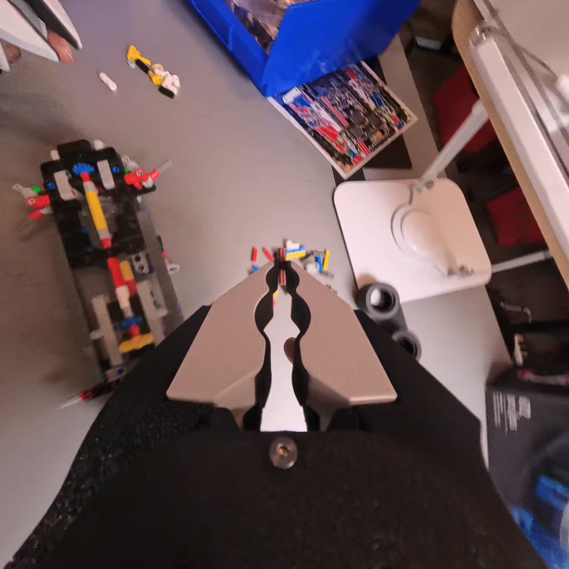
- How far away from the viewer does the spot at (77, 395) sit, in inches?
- 7.8 in
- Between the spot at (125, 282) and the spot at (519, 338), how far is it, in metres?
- 1.483 m
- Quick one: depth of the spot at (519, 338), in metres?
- 1.064 m
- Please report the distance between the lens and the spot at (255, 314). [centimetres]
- 9.2 cm
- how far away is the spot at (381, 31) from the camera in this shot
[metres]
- 0.350 m
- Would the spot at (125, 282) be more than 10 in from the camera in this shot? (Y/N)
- N
